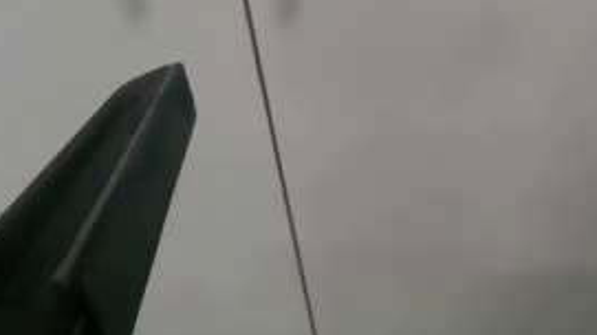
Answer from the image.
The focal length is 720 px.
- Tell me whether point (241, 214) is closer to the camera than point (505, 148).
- No.
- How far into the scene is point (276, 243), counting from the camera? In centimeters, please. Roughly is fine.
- About 53 cm.
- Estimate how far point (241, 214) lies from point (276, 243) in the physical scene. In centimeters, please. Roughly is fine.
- Roughly 4 cm in a straight line.
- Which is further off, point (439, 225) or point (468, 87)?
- Point (439, 225) is farther.
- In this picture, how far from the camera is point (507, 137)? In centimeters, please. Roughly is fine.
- Looks like 42 cm.
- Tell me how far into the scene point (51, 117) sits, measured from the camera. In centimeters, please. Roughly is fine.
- Approximately 46 cm.
